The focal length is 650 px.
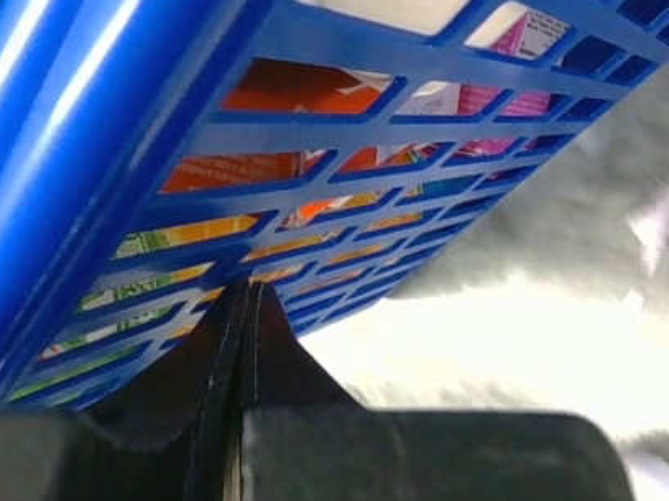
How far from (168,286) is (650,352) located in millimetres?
160

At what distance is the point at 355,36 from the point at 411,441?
52mm

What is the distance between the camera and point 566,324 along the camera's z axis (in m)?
0.23

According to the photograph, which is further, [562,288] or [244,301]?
[562,288]

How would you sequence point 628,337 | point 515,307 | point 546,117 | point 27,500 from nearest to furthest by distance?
point 27,500
point 546,117
point 628,337
point 515,307

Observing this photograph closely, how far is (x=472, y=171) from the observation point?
162mm

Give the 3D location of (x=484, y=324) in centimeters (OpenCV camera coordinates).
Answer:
(5.5, 2.7, 24.6)

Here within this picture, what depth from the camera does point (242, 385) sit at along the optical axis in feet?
0.29

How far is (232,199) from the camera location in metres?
0.09

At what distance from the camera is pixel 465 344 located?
252 mm

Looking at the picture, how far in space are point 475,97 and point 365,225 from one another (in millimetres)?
42

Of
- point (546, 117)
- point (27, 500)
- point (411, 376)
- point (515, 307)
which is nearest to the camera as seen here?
point (27, 500)

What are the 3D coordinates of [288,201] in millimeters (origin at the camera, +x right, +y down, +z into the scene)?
(-8, -8, 109)

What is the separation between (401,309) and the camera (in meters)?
0.27

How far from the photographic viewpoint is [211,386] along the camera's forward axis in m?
0.09

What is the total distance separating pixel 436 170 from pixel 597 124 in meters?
0.10

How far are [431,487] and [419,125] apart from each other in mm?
90

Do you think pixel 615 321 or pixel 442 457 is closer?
pixel 442 457

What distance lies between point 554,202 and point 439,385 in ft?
0.28

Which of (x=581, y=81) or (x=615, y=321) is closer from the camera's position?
(x=581, y=81)

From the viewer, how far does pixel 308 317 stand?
0.685 feet

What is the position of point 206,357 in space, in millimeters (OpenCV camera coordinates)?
(-19, 16, 96)

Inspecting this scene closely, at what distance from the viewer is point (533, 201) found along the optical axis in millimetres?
230
